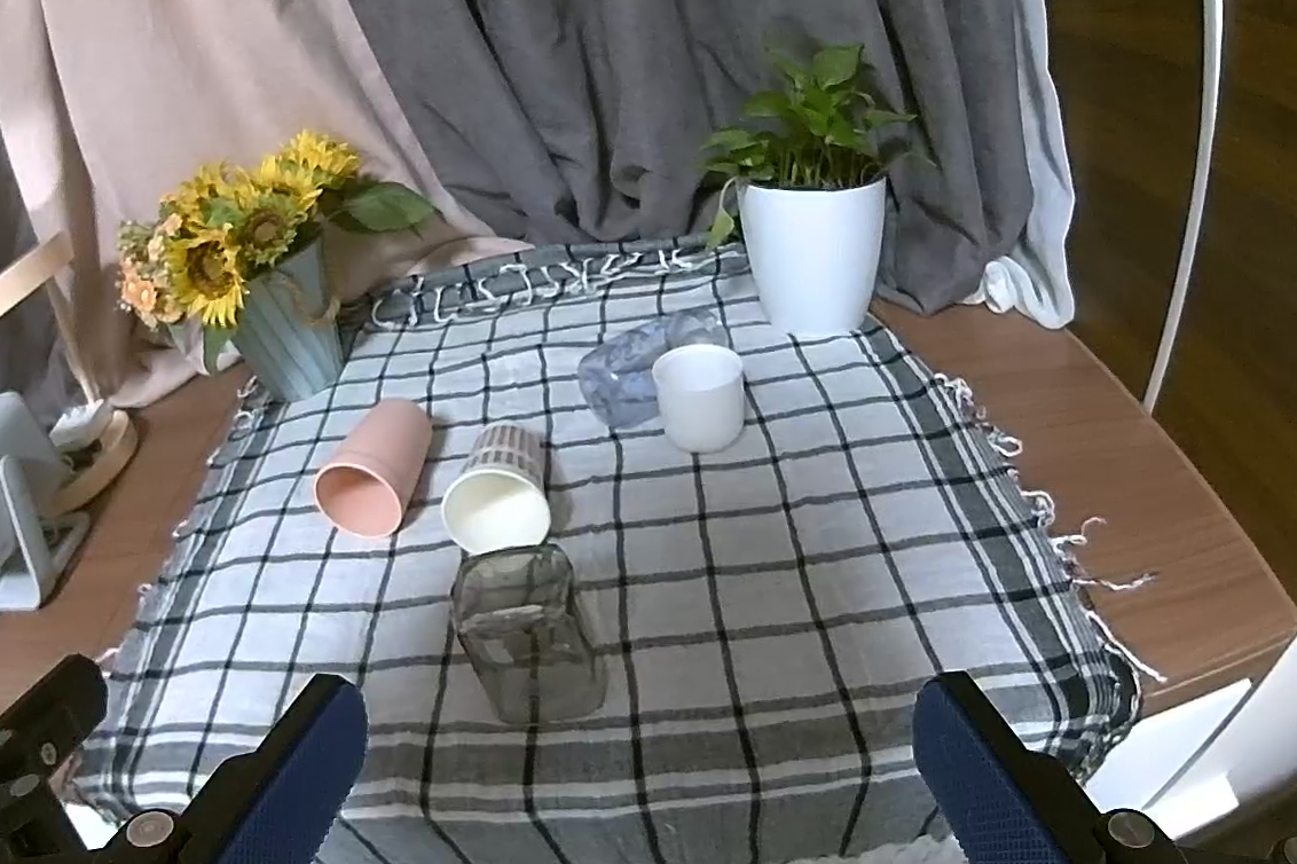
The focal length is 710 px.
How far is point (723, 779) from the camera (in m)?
0.34
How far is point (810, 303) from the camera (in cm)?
63.8
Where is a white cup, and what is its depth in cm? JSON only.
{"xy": [694, 379], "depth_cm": 53.6}
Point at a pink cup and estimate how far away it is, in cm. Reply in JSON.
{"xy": [370, 477], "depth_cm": 52.5}
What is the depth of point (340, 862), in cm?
38.7
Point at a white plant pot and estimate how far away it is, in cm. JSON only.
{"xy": [815, 244], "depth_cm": 58.8}
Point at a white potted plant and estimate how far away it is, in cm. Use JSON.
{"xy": [809, 156], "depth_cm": 58.2}
